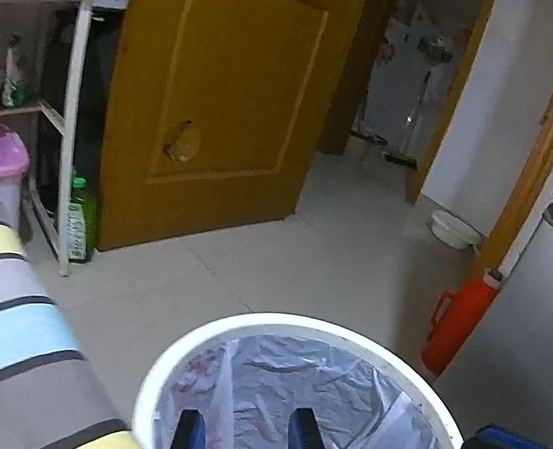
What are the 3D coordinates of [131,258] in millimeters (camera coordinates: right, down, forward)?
(-410, 88, 1134)

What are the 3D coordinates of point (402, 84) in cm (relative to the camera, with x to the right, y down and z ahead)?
(102.2, -117.5, 316.8)

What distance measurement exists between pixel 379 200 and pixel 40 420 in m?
2.278

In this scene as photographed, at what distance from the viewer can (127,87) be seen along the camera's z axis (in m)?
0.939

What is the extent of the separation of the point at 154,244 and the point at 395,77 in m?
2.567

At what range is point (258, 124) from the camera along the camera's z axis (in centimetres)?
130.3

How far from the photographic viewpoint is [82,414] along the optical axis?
0.533 ft

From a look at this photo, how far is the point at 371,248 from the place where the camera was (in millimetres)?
1689

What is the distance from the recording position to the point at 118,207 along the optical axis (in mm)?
1091

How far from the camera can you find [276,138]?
1.392m

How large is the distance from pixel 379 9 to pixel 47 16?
221.9 cm

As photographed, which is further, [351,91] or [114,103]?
[351,91]

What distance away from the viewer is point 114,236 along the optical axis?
1126 millimetres

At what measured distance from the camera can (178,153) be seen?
1.148m

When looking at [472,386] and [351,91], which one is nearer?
[472,386]

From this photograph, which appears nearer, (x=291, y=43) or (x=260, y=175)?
(x=291, y=43)

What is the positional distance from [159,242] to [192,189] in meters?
0.194

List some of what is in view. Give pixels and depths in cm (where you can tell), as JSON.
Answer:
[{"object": "red bottle", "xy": [461, 319], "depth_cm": 97.2}, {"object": "yellow door", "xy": [237, 52], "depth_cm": 110.0}, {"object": "white trash bin", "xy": [386, 347]}]
